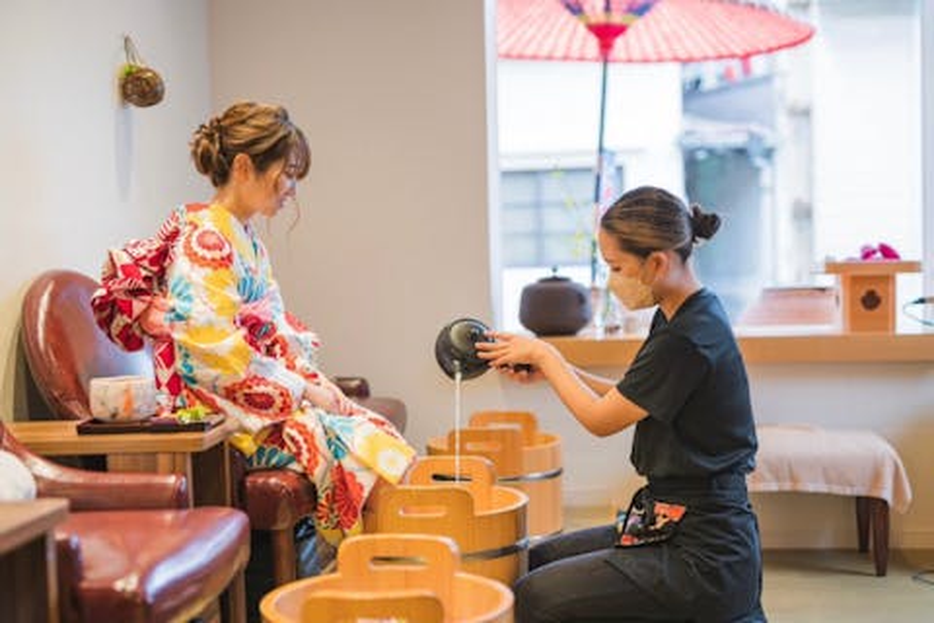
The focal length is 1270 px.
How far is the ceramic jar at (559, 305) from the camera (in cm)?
431.6
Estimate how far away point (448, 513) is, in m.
2.391
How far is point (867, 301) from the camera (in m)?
4.102
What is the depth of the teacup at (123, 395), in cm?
245.5
